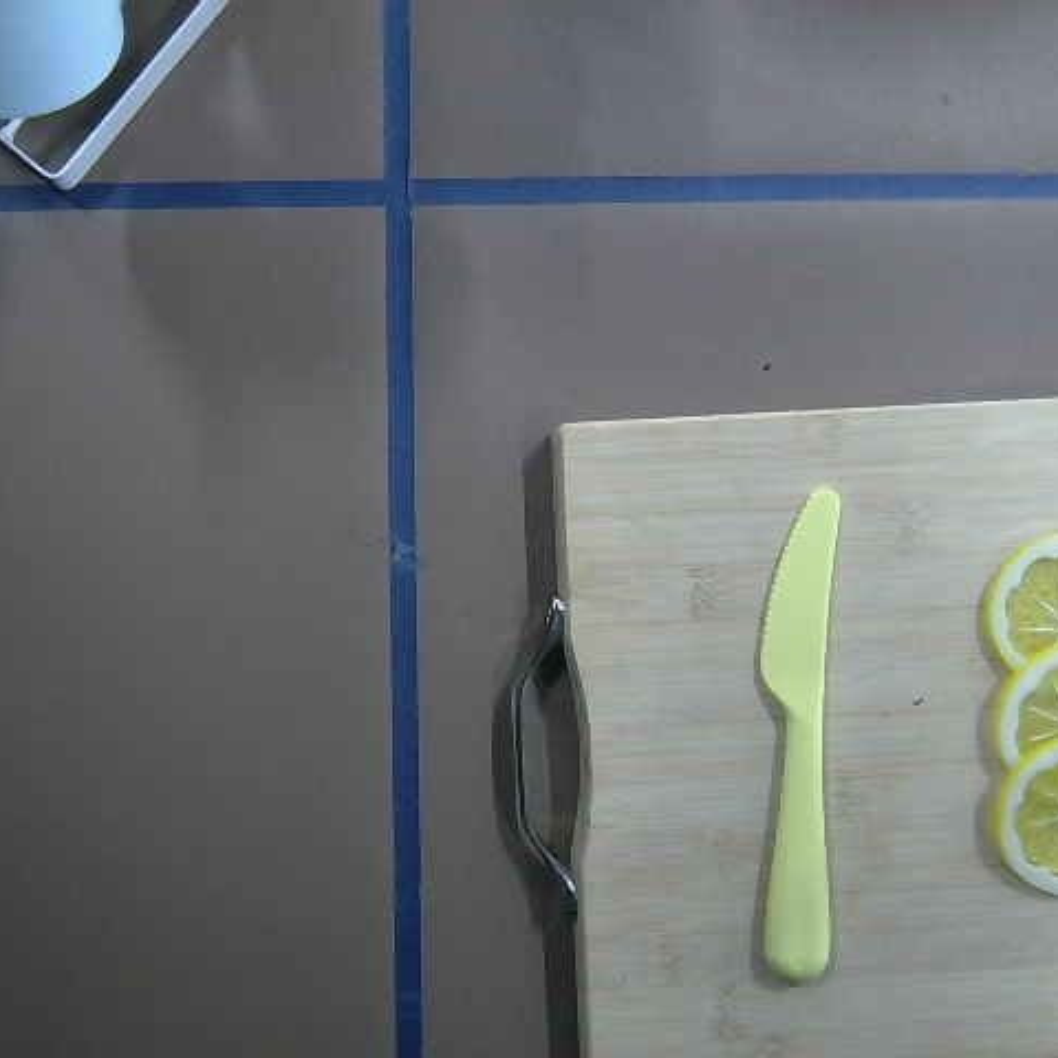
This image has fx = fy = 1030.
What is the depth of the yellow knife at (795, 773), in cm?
36.3
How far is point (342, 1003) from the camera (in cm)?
37.2
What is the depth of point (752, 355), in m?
0.378
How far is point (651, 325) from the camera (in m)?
0.378
